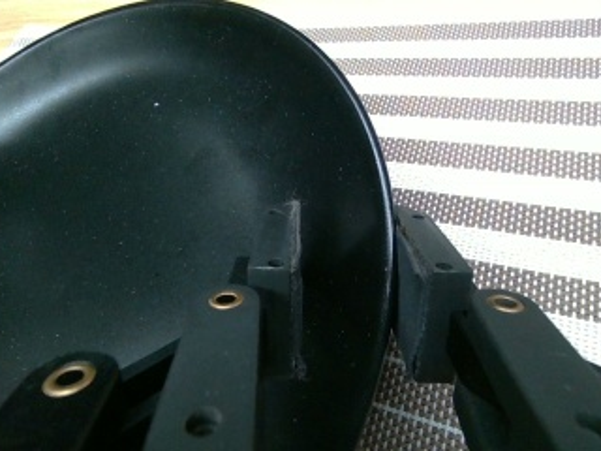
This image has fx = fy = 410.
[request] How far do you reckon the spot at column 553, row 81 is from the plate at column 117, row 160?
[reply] I'd say 17.2 cm.
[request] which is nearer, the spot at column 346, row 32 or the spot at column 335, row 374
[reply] Looks like the spot at column 335, row 374.
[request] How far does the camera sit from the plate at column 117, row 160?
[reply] 17.2 cm.
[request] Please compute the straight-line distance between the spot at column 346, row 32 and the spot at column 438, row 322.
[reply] Best guess: 16.4 cm.
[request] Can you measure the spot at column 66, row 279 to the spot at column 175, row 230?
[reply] approx 4.8 cm
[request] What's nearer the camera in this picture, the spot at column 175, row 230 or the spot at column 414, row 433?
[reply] The spot at column 414, row 433, by the look of it.
